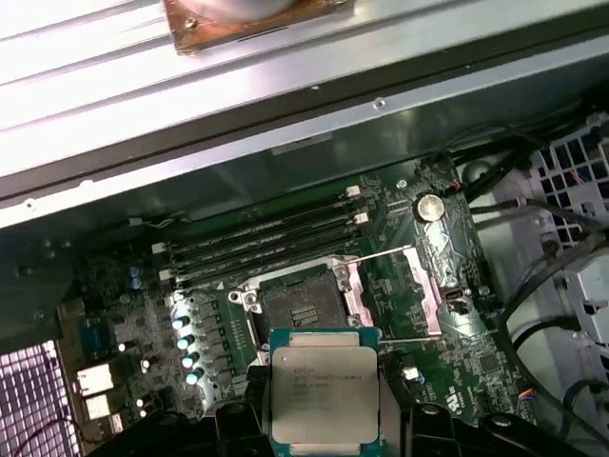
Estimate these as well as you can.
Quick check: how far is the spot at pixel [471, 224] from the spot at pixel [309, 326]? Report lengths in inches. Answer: 5.7
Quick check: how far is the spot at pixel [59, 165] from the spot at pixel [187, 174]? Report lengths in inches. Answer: 1.9
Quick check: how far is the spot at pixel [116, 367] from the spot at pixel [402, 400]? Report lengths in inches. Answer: 8.8
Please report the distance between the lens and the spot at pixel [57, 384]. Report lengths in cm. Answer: 28.1
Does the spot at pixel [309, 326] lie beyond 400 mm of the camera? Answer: Nope.
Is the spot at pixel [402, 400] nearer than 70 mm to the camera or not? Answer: Nope.
